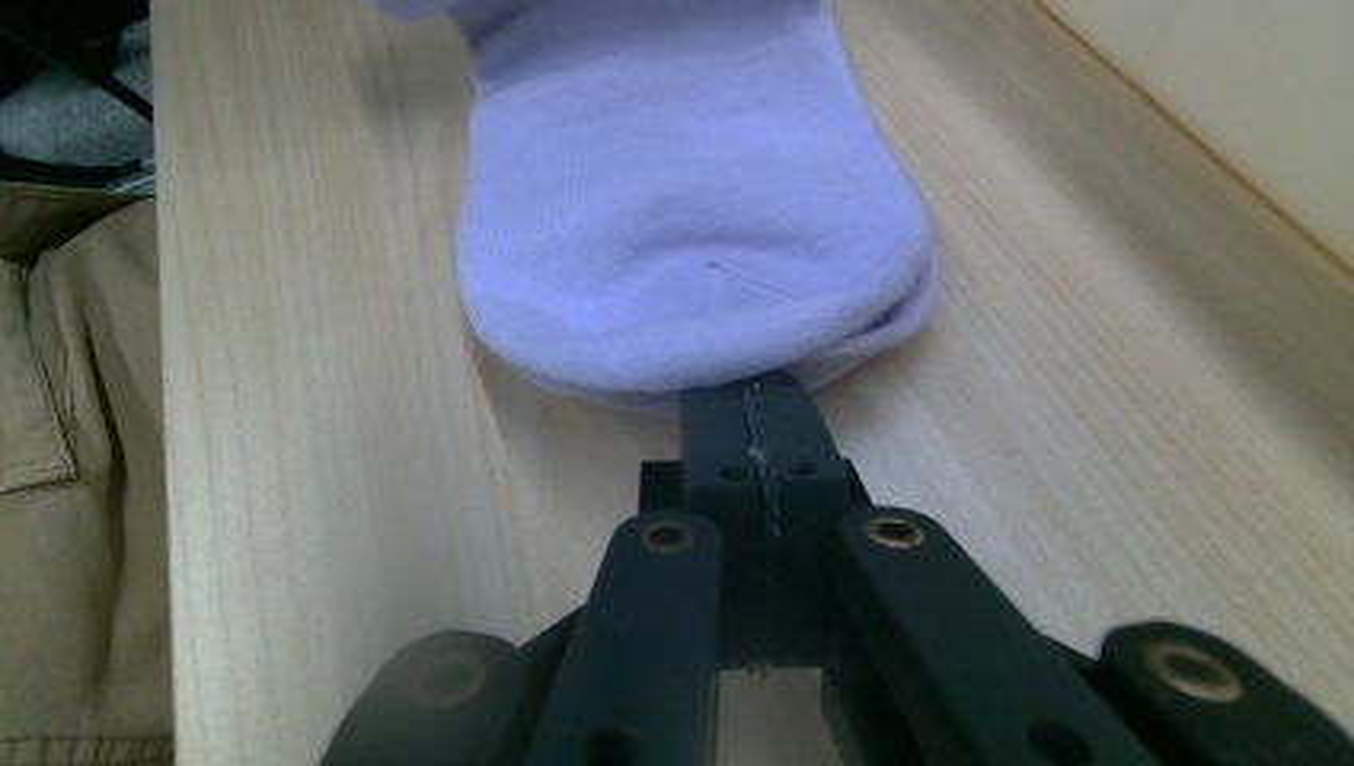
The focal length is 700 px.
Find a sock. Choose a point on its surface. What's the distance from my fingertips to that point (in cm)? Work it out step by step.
Where the fingertips would meet: pixel (731, 423), depth ~ 11.2 cm
Sock: pixel (694, 237), depth ~ 11.5 cm
Ahead = object depth - fingertip depth = 11.5 - 11.2 = 0.3 cm
Right of the fingertips ~ -0.6 cm
Down from the fingertips ~ -3.0 cm
Distance = sqrt(ahead**2 + right**2 + down**2) = sqrt(0.3**2 + (-0.6)**2 + (-3.0)**2) = 3.1 cm
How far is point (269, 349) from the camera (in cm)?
13.8
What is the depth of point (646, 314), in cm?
10.3
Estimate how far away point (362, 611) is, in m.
0.110
